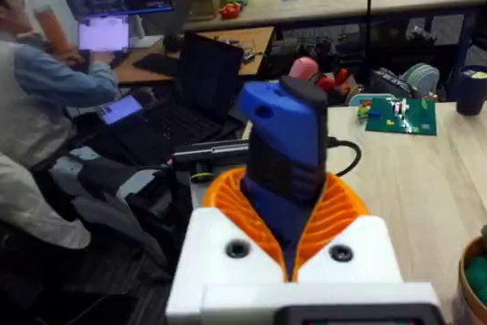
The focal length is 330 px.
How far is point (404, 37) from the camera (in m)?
2.38
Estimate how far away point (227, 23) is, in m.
2.13
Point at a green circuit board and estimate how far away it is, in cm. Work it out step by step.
Location: (399, 116)
Opposite edges: (368, 113), (434, 117)
Apparent size = √((434 - 368)² + (117 - 113)²) = 66 px
Real size ≈ 16.5 cm
Distance = focal length × real size / apparent size = 330 × 16.5 / 66 = 82.5 cm
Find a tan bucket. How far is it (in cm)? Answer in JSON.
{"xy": [472, 312], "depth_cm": 37.7}
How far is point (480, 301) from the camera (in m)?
0.38
